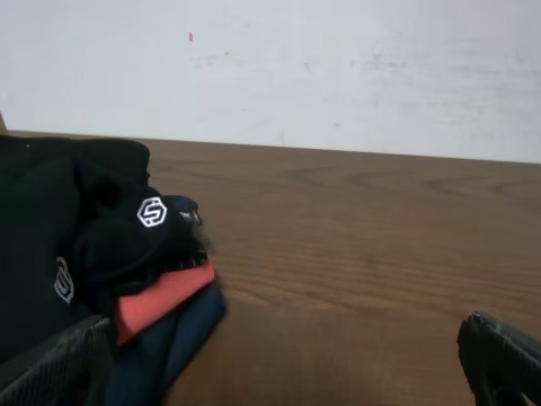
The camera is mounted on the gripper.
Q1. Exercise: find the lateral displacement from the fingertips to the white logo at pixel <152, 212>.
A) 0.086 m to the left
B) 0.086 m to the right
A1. A

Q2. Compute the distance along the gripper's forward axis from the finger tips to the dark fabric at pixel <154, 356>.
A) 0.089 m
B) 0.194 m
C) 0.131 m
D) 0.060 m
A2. A

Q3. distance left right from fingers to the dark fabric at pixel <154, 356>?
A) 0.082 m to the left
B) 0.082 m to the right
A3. A

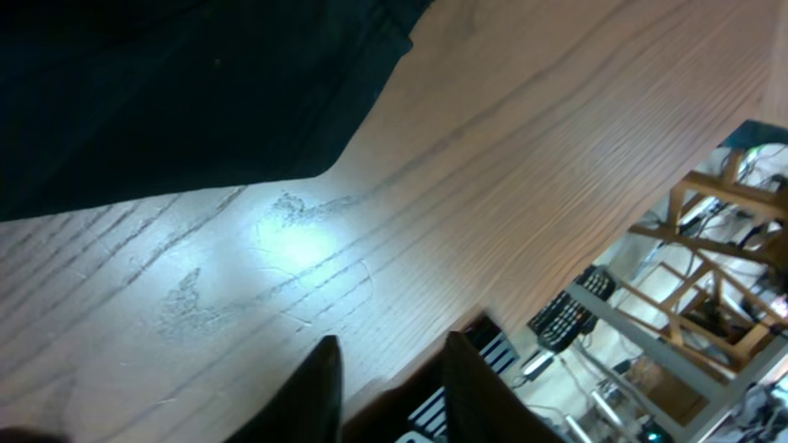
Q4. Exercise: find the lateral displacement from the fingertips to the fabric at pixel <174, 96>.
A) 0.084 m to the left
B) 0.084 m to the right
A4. A

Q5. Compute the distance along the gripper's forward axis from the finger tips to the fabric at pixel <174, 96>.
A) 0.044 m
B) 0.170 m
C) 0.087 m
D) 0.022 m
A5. C

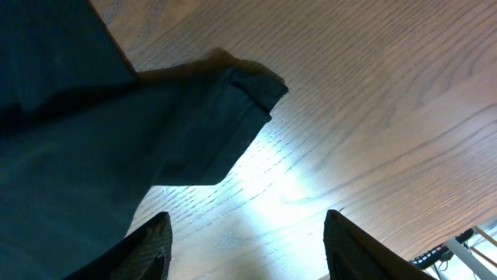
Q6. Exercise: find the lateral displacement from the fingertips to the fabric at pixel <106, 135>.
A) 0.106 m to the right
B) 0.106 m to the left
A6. B

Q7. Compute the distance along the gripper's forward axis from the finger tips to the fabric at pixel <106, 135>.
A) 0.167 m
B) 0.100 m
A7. B

